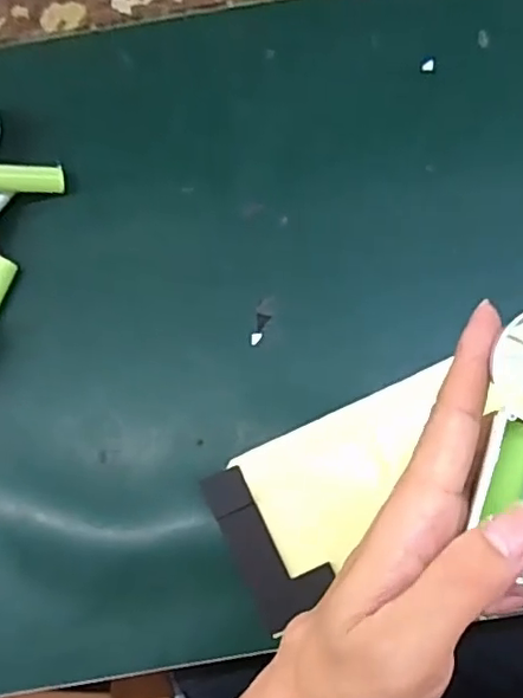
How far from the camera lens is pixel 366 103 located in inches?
18.32

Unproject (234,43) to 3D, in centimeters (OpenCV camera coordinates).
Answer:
(-1.3, -18.6, 48.5)

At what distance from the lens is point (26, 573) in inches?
16.69

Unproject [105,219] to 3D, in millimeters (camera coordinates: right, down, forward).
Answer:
(-94, -75, 466)

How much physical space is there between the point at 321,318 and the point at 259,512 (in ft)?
0.41

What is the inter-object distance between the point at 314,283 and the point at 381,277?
0.04 meters

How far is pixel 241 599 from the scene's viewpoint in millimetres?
390

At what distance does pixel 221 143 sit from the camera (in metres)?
0.47

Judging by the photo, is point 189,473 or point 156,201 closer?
point 189,473

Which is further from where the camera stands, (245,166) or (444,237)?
(245,166)

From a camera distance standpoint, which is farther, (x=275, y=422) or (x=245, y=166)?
(x=245, y=166)

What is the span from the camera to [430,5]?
47.2 centimetres

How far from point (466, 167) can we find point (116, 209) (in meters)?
0.22

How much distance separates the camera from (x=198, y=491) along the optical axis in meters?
0.41

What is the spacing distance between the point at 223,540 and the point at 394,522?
20.2 centimetres

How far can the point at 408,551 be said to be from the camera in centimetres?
21.3

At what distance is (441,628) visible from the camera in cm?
19.6

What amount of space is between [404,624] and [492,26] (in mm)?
398

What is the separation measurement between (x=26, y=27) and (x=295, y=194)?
20.0cm

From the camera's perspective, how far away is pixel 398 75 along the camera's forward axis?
0.47 m

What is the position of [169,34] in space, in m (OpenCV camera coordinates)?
(-0.054, -0.190, 0.490)
